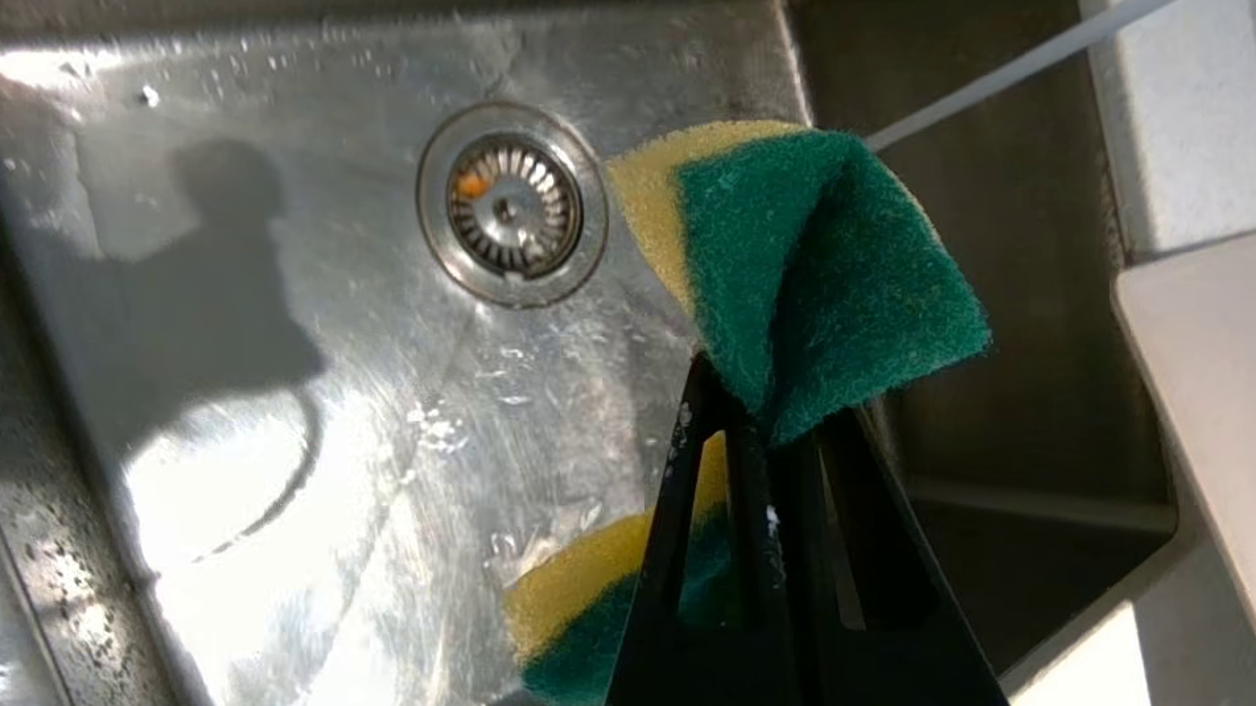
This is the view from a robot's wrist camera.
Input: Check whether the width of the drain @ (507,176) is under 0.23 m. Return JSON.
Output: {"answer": true}
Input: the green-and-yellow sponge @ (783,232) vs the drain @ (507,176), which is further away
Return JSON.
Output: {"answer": "drain"}
